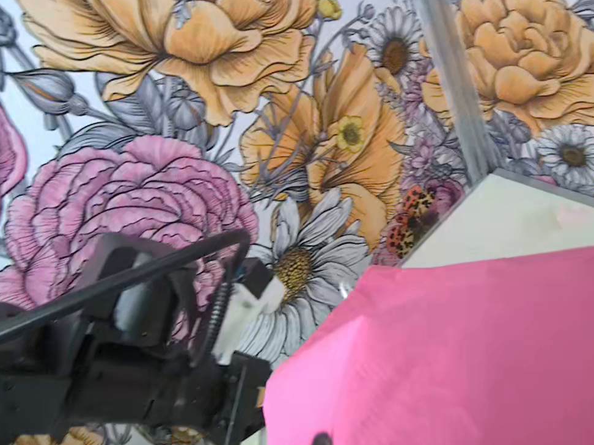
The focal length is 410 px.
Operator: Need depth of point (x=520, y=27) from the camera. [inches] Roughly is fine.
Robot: Approximately 22 inches
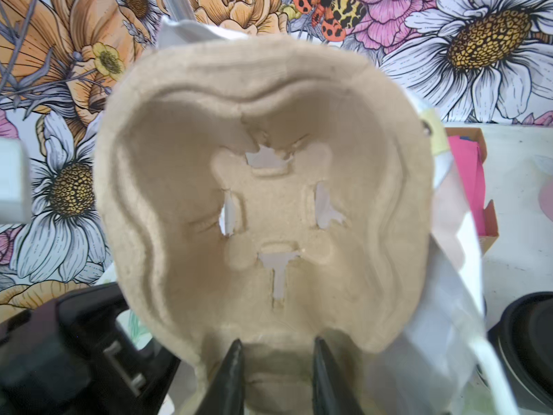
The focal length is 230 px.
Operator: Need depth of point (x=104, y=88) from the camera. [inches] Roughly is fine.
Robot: Approximately 19 inches
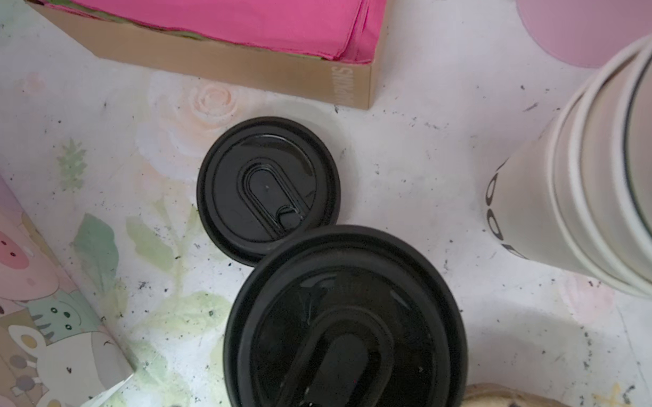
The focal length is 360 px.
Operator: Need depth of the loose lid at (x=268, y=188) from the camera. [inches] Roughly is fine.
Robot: Approximately 9 inches
